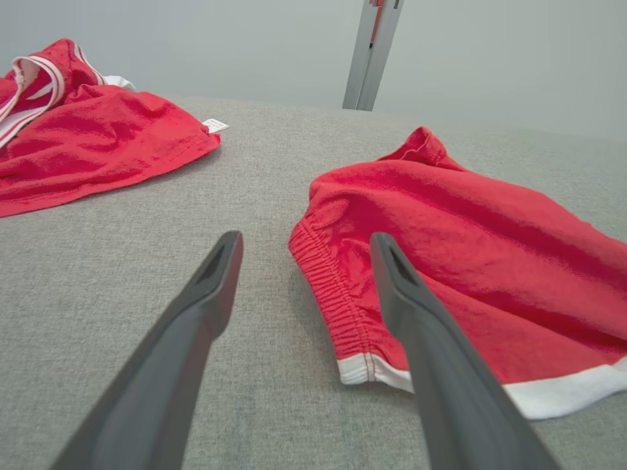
Taking depth into account, what's the distance between the spot at pixel 537,362 and the garment at 487,262? Answer in inches. Round it. Format: JSON
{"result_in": 2}
Taking depth into account, what's the distance between the spot at pixel 504,49 and the spot at pixel 289,159? Answer in inches. Round it. Format: JSON
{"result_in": 27}
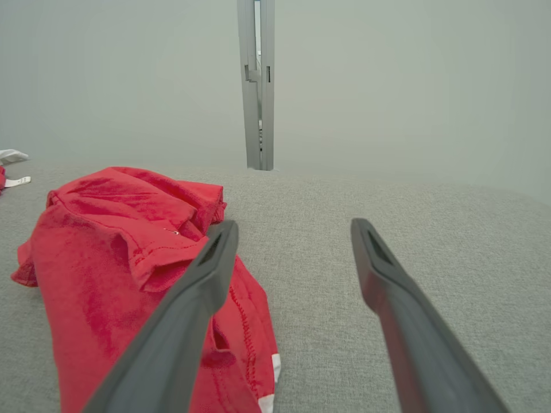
Taking depth into account, what's the distance between the red garment at 112,270 and the spot at pixel 512,392? Answer in inches. Round it. Format: JSON
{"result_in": 11}
Taking depth into account, what's the distance between the spot at pixel 514,371 and the spot at pixel 128,101? Answer in inches. Round it. Format: JSON
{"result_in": 35}
